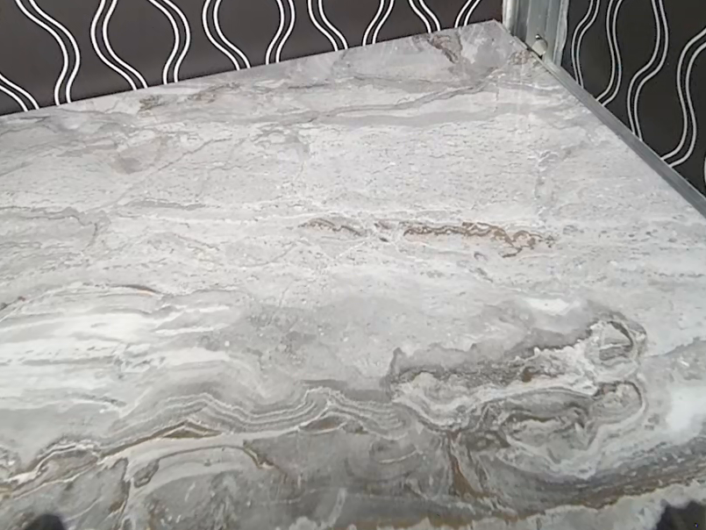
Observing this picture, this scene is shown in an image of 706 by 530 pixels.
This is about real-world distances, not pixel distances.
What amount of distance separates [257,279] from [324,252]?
34 millimetres

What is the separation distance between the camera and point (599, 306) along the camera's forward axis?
253 mm

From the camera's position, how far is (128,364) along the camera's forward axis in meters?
0.252

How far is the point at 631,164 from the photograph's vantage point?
0.315m

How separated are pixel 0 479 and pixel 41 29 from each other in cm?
32.1

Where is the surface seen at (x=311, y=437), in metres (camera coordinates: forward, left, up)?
(0.223, 0.015, -0.058)

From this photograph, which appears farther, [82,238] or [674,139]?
[674,139]

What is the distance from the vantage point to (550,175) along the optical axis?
0.316m

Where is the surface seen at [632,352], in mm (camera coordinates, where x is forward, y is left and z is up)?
(236, -111, -32)

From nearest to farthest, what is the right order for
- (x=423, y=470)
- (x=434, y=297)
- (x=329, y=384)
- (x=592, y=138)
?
(x=423, y=470) → (x=329, y=384) → (x=434, y=297) → (x=592, y=138)

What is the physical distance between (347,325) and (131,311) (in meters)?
0.100

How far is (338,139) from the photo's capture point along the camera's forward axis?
0.357m

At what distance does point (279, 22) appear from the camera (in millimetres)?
453

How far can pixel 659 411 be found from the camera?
0.718 feet

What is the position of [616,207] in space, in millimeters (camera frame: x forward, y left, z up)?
(294, -133, 28)

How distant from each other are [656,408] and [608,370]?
0.020m

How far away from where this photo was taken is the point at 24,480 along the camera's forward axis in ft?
0.726

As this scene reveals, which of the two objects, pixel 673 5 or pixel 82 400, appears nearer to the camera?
pixel 82 400

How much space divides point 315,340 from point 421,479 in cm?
7.1

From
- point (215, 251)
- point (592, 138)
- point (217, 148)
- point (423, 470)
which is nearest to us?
point (423, 470)

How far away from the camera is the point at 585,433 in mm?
215

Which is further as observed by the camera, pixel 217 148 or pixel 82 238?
pixel 217 148

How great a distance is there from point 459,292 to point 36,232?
0.735ft
